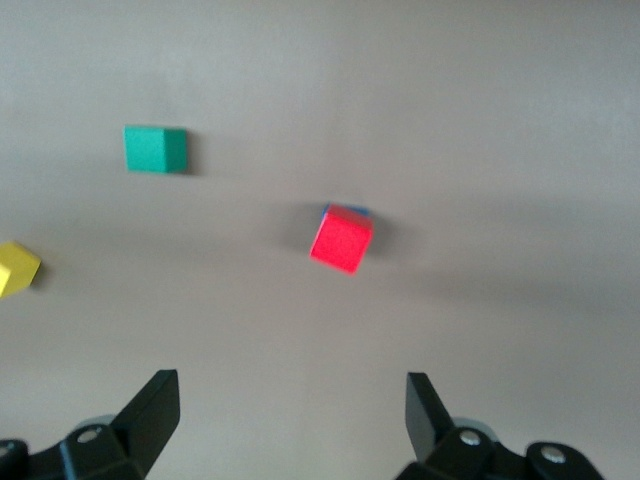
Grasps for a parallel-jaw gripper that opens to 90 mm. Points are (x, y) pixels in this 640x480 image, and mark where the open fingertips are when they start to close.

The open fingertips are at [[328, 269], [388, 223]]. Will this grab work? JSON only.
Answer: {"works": true}

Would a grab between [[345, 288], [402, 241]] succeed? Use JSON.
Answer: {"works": false, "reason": "slips"}

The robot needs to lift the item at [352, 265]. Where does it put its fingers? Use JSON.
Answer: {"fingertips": [[311, 223], [373, 248]]}

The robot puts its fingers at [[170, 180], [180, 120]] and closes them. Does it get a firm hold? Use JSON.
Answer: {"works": true}

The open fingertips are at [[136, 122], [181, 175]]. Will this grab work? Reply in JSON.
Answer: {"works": true}

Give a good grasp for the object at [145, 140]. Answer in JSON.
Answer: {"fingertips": [[153, 182], [164, 113]]}

